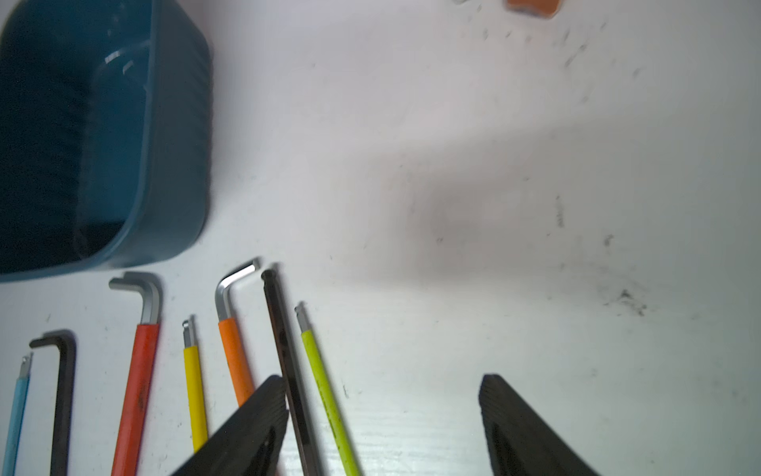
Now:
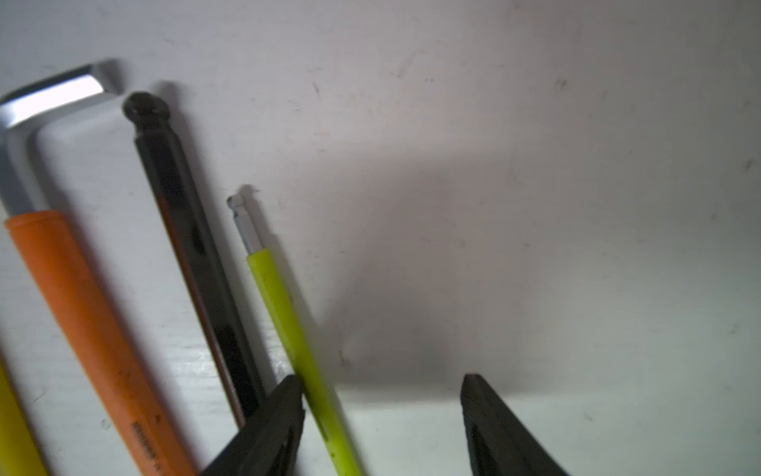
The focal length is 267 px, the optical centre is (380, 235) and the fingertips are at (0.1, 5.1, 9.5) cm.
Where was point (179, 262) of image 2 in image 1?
[275, 340]
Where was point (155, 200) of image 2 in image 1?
[268, 311]
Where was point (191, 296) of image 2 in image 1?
[278, 355]
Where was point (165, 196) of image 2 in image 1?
[272, 311]
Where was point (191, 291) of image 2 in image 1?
[278, 355]
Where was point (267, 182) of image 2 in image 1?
[310, 298]
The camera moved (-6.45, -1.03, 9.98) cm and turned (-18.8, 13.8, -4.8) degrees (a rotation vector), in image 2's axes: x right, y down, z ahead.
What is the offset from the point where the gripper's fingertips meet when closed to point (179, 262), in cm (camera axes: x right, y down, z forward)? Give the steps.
In image 1: (275, 340)
Lens distortion: small, but non-square pixels can throw off triangulation
Depth ≈ 8.6 cm
Right of the camera = (x − centre x) × depth / focal length = (179 − 380) × 8.6 / 267 = -6.5 cm
Down from the camera = (y − centre y) × depth / focal length = (262 − 235) × 8.6 / 267 = 0.9 cm
From the fingertips = (right, down, depth) − fingertips = (-6.5, 0.9, 8.6) − (0.1, 5.1, 9.5) = (-6.6, -4.2, -0.9) cm
Between the fingers? no
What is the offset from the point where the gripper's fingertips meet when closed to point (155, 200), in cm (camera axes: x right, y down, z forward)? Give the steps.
In image 1: (268, 311)
Lens distortion: small
Corrected for the turn = (268, 311) rotated by (18.8, -13.8, 4.8) degrees = (185, 212)
Disparity in x = 185 − 155 = 30 px
Pixels from centre = 185 − 380 = -195 px
Depth = (focal length × move right − pixels from centre × move ahead) / disparity = (267 × (-6.45) − (-195) × 9.98) / 30 = (-1722.15 − (-1946.1)) / 30 = 223.95 / 30 = 7.5 cm
Right of the camera = (x − centre x) × depth / focal length = (155 − 380) × 7.5 / 267 = -6.3 cm
Down from the camera = (y − centre y) × depth / focal length = (200 − 235) × 7.5 / 267 = -1.0 cm
From the fingertips = (right, down, depth) − fingertips = (-6.3, -1.0, 7.5) − (0.1, 5.1, 9.5) = (-6.4, -6.1, -2.0) cm
Between the fingers? no
